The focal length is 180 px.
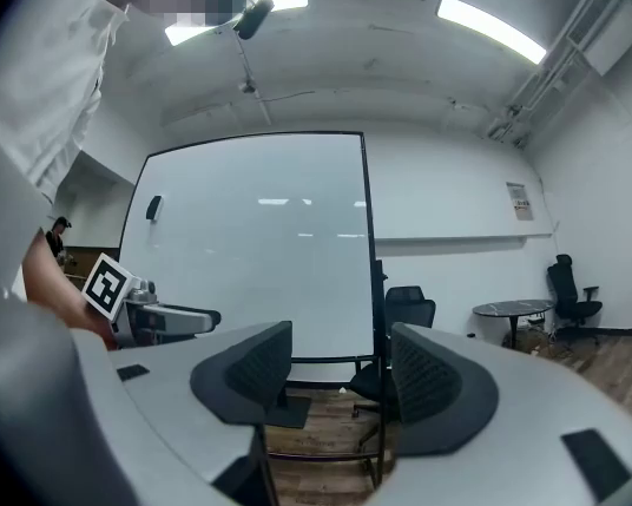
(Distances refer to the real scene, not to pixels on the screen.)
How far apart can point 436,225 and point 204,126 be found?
11.154 ft

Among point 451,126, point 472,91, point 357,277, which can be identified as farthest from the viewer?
point 451,126

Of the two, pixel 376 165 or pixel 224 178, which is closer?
pixel 224 178

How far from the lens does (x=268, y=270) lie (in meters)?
0.611

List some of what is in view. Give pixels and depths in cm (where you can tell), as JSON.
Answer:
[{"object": "round table", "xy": [515, 313]}, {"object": "whiteboard", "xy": [256, 248], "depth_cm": 62.6}]

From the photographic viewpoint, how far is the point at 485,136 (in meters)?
1.635

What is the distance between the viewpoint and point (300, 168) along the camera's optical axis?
66.6 centimetres

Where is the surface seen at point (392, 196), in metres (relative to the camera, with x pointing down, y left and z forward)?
(-0.606, -0.811, 1.733)

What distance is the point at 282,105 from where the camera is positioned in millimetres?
1820

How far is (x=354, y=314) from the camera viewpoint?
1.860 feet

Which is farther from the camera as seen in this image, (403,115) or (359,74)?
(403,115)

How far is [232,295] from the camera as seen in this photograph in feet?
1.987

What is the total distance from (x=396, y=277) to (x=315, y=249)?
1.357m

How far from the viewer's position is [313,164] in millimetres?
665

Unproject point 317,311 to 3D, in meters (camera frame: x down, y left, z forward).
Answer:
(0.194, -0.004, 0.578)

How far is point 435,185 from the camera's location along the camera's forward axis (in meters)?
1.669

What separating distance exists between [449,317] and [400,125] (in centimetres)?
245.5

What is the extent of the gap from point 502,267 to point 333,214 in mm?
2317
